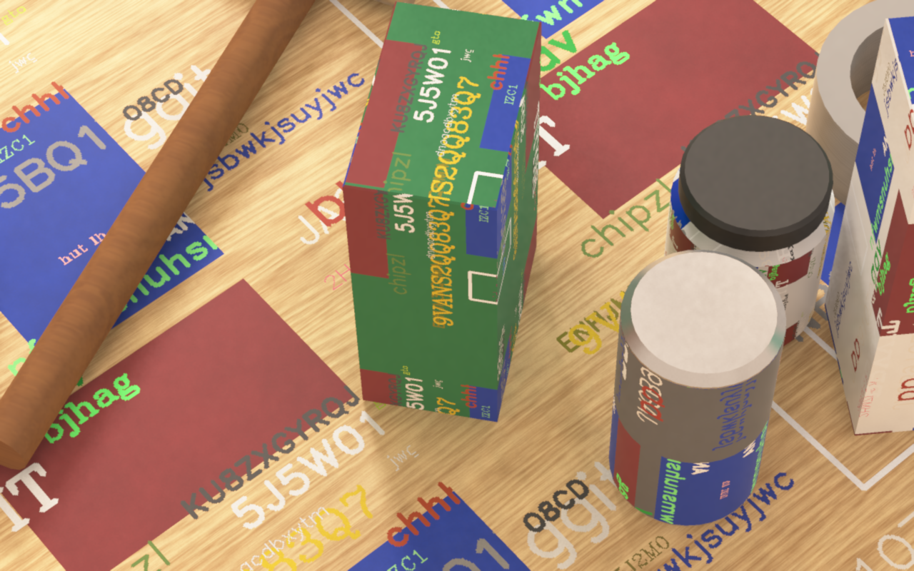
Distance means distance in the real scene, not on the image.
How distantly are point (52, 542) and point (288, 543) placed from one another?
10.3 cm

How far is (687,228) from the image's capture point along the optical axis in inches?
38.38

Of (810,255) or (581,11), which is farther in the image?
(581,11)

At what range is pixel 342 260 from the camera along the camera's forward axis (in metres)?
1.064

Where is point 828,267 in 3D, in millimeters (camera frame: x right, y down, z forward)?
(174, -9, 1058)

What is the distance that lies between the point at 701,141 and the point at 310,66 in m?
0.240

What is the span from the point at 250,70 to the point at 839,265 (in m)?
0.303

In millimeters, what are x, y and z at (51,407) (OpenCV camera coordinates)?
(-179, 54, 1000)

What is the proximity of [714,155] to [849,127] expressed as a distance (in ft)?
0.328

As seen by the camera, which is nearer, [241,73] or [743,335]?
[743,335]

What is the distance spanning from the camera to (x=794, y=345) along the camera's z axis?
1034mm

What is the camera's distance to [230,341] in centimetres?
104.0

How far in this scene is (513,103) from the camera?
90.9cm

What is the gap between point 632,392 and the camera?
915 millimetres

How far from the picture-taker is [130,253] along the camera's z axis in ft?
3.411

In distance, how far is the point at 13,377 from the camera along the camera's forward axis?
103.0 cm

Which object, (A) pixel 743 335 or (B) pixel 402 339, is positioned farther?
(B) pixel 402 339

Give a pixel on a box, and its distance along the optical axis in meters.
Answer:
(445, 208), 0.886 meters
